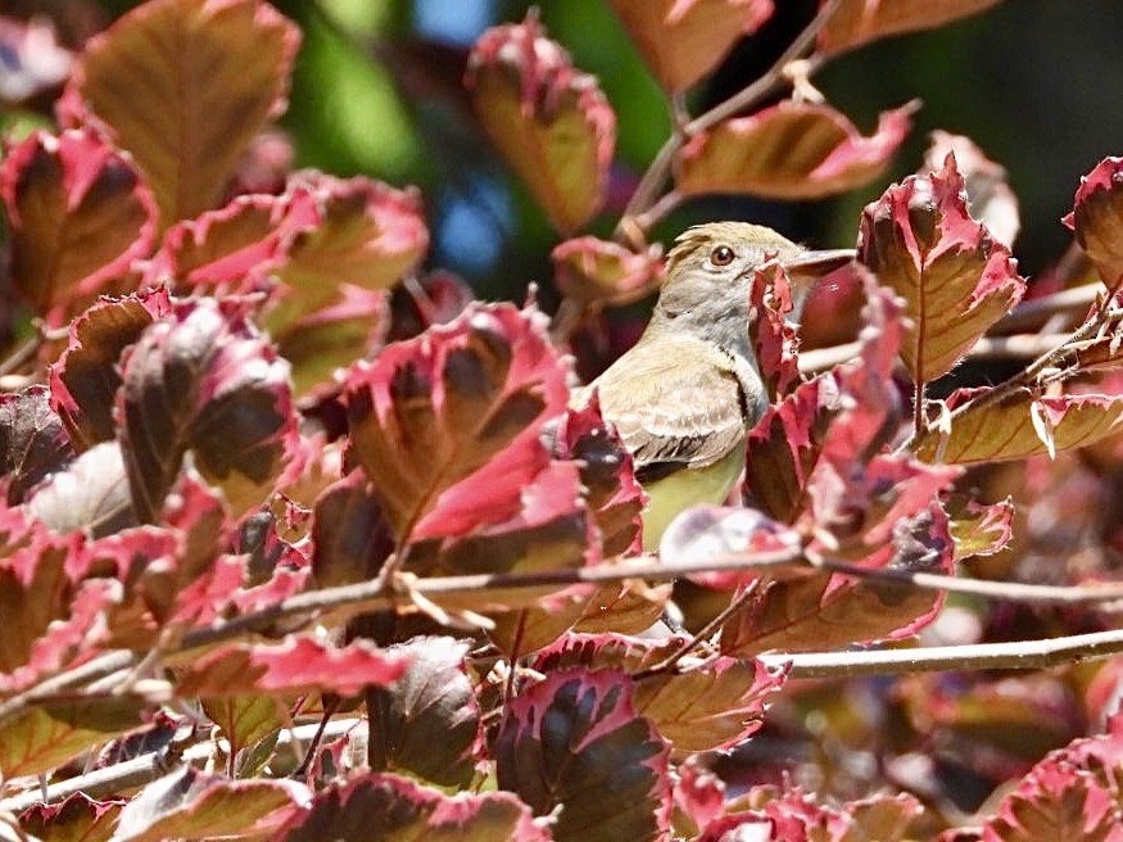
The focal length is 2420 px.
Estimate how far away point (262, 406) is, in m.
0.449
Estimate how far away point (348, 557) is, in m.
0.454
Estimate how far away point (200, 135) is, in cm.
62.6
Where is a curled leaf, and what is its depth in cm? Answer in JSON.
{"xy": [788, 153], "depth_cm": 68.8}
